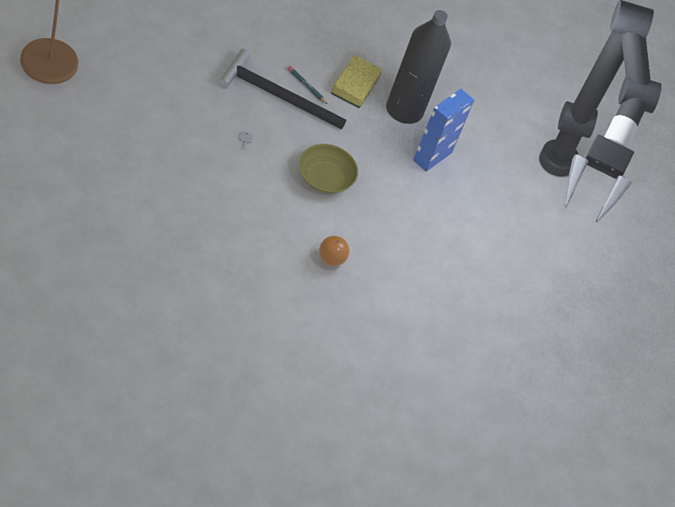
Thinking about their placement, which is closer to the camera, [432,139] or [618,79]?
[432,139]

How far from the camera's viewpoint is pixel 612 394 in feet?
13.813

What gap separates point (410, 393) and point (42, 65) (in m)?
1.075

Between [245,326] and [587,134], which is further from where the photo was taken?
[587,134]

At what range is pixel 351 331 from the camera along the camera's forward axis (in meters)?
4.157

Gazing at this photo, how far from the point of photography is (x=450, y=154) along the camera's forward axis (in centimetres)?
449.7

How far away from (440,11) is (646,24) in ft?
1.519

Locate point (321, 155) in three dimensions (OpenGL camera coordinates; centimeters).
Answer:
(-3.6, 21.3, -439.7)

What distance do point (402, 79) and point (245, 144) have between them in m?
0.372

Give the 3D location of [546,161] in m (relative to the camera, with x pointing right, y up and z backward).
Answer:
(0.465, 0.204, -4.514)

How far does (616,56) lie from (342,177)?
2.121 ft

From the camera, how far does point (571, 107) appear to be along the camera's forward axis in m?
4.408

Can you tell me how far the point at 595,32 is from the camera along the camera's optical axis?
190.09 inches

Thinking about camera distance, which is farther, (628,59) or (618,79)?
(618,79)

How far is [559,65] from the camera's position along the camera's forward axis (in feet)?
15.543

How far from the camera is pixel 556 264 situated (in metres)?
4.382

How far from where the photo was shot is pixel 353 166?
438.2cm
